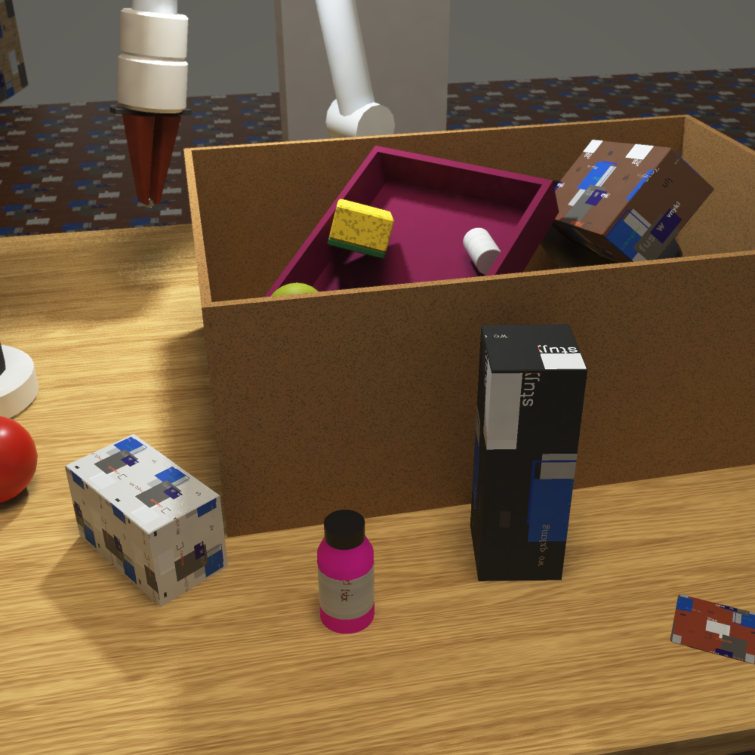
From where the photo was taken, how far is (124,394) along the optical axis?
3.330 feet

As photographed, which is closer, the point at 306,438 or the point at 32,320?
the point at 306,438

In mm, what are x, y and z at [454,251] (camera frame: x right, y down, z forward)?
(78, -127, 957)

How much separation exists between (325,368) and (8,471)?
30.2 centimetres

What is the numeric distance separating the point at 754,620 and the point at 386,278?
466mm

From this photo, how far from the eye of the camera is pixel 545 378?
26.23 inches

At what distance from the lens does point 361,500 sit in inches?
32.36

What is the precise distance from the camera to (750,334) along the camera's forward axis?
819mm

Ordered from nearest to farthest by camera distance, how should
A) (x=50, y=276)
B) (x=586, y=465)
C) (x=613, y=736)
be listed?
(x=613, y=736) → (x=586, y=465) → (x=50, y=276)

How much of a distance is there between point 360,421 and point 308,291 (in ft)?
0.49

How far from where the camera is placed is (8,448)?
82.2 centimetres

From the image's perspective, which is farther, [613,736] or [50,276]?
[50,276]

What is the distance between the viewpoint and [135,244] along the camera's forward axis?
137.0cm

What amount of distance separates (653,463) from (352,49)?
0.65 meters

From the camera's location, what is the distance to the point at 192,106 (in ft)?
16.44

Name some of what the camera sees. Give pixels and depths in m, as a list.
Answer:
- box [627, 199]: 0.851 m

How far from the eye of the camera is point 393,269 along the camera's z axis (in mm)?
967

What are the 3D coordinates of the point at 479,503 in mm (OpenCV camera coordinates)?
(81, 100, 751)
